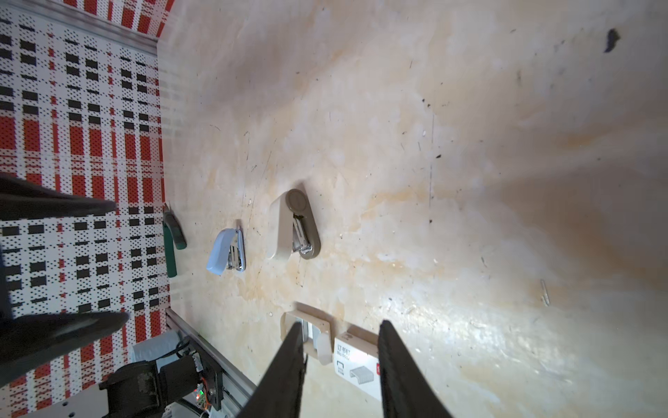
Operator: To reach where the stapler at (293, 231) sits, must the metal channel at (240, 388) move closer to the camera or farther from the camera?
(a) closer
(b) farther
Robot: (a)
Operator: Which direction in the image, down or up, should the stapler be moved toward the metal channel?
(a) up
(b) down
Robot: (b)
Operator: would moving the gripper left put more distance between it and the metal channel?
(a) Yes
(b) No
Robot: (b)
Operator: Relative to the gripper, is the stapler on the left side?
(a) Yes
(b) No
Robot: (a)
